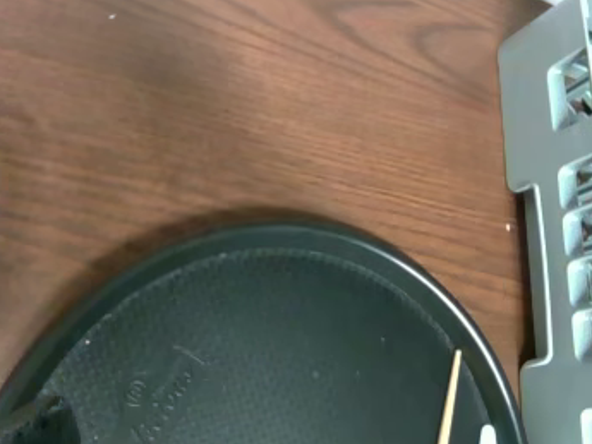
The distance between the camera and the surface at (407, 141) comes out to 466 mm.
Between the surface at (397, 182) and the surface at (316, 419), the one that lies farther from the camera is the surface at (397, 182).
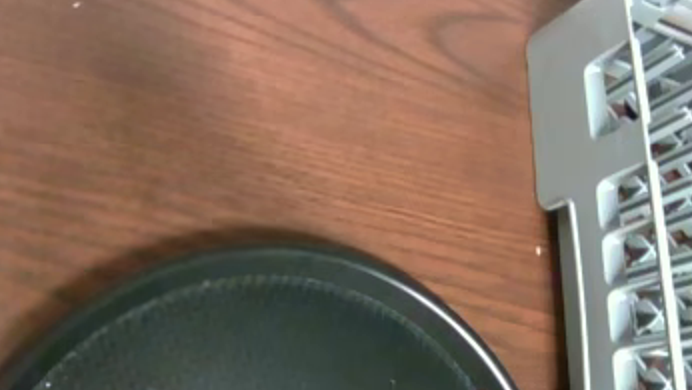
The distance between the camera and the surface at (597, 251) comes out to 444 mm.
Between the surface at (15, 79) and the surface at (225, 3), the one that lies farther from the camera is the surface at (225, 3).
